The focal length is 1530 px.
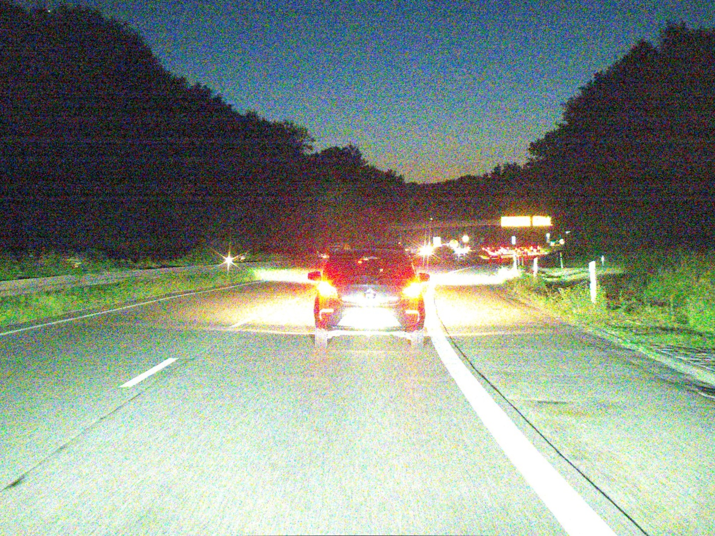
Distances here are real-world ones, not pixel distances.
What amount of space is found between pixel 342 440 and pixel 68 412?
3086mm

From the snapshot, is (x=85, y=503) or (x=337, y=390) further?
(x=337, y=390)

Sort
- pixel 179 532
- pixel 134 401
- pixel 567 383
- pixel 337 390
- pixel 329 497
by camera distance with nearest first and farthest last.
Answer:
1. pixel 179 532
2. pixel 329 497
3. pixel 134 401
4. pixel 337 390
5. pixel 567 383

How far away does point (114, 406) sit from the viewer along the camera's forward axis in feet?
46.9

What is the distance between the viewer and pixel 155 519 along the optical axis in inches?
334

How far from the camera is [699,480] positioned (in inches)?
405

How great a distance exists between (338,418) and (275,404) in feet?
4.11

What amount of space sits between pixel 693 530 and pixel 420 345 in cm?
1308

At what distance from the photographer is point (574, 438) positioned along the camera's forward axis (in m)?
12.5

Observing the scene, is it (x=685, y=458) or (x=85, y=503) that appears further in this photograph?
(x=685, y=458)

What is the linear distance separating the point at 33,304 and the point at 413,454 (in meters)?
21.5

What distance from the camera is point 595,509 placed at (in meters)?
9.04

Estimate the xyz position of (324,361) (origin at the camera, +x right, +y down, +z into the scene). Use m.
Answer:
(-0.44, 1.21, 19.98)

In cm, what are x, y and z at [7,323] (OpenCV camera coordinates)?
(-615, 96, 2692)

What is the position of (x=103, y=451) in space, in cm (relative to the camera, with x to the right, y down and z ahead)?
(-187, 134, 1128)

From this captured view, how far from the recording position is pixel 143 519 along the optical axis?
8508mm

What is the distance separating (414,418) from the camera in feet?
44.9

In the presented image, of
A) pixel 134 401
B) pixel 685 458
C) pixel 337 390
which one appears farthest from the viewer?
pixel 337 390

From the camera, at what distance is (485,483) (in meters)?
10.0

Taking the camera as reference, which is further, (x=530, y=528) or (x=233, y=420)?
(x=233, y=420)

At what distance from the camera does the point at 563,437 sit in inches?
489

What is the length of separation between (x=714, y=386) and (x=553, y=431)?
596 cm

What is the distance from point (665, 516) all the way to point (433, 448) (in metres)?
3.05
